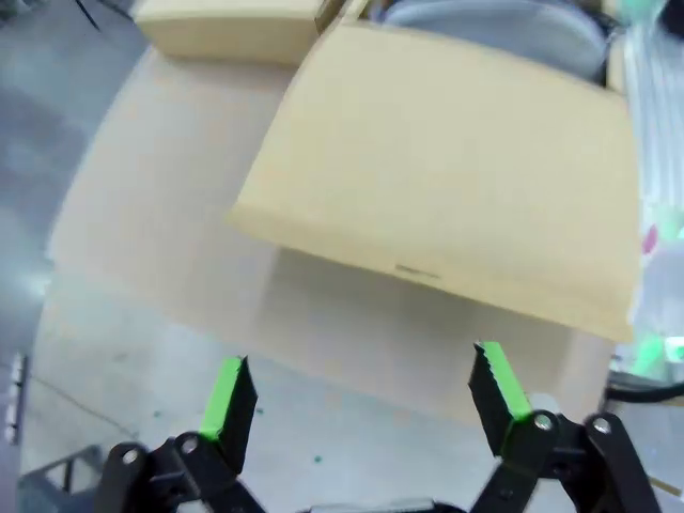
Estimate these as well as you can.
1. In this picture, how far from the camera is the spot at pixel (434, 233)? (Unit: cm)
Depth: 20.3 cm.
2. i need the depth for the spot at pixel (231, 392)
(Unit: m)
Around 0.112 m.
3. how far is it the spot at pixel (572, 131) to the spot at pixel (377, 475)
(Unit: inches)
~11.4 in
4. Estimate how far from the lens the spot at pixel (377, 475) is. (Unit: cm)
About 27.7 cm from the camera.
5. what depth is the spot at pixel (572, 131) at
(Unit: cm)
I'd estimate 21.1 cm.
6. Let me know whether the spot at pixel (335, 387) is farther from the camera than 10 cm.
Yes.
